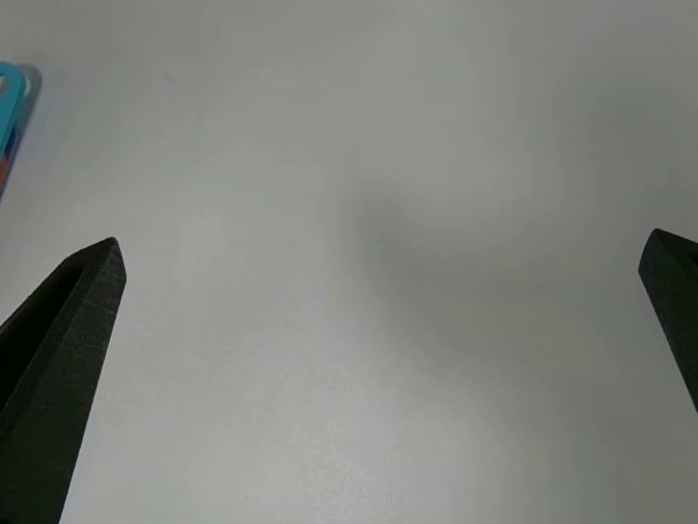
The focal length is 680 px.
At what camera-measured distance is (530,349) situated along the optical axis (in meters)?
0.249

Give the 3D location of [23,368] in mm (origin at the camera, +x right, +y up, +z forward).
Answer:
(-45, -15, 92)

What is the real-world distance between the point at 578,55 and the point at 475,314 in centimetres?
10.5

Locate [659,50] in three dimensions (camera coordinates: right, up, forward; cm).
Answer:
(11.5, 7.8, 25.5)

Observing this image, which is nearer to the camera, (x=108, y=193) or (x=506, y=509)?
(x=506, y=509)

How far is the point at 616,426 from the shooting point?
0.793 ft

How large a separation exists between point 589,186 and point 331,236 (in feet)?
0.322

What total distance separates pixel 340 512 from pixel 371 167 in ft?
0.434

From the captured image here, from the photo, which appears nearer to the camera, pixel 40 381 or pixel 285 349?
pixel 40 381

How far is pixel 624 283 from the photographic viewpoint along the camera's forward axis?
24.7 centimetres

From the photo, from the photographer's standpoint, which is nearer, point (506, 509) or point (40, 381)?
point (40, 381)

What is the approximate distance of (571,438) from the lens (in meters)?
0.243

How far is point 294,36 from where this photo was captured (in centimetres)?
27.6

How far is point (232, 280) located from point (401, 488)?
0.103 metres

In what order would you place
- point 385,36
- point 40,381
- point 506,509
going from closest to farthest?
point 40,381 < point 506,509 < point 385,36

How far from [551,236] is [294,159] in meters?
0.103

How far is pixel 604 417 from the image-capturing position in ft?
0.797

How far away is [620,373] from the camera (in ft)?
0.800

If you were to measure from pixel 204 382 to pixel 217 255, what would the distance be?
51mm

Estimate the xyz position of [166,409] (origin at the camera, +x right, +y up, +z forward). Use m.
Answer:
(-0.073, -0.059, 0.267)

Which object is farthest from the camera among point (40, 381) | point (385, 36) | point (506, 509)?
point (385, 36)

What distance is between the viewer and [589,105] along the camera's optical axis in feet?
0.842

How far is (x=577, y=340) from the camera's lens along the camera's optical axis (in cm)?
24.7
